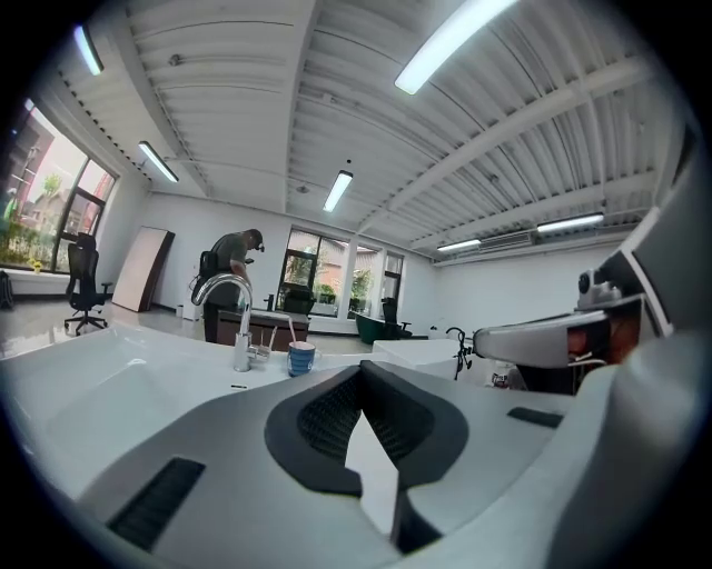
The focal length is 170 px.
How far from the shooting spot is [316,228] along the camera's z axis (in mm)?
3701

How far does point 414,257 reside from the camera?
4.595 m

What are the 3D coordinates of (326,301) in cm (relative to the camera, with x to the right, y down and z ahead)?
(-77.0, 44.0, 392.7)

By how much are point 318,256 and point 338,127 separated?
9.072ft

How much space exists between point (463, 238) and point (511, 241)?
42.22 inches

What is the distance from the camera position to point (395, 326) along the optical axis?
10.395 feet

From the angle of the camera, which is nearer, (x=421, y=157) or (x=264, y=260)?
(x=421, y=157)

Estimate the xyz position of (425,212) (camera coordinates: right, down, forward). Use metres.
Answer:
(1.232, -1.310, 2.864)

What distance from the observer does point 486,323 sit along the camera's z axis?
3.386 metres

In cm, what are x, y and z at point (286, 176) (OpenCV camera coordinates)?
(-105.2, -156.0, 208.9)

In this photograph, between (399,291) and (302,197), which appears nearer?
(302,197)

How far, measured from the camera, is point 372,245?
4250 millimetres

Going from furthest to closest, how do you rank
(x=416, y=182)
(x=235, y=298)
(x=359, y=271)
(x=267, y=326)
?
(x=359, y=271)
(x=416, y=182)
(x=235, y=298)
(x=267, y=326)

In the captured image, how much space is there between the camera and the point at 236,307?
1.358 meters

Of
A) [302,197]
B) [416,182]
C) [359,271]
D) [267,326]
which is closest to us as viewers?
[267,326]

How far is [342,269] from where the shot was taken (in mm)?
4080

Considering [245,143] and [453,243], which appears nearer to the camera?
[245,143]

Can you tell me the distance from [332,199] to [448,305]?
13.261 feet

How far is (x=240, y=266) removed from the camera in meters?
1.317

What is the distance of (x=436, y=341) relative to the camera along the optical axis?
6.599 feet

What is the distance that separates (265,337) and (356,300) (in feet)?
9.963

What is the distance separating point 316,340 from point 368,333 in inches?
41.72

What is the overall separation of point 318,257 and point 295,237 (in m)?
0.706
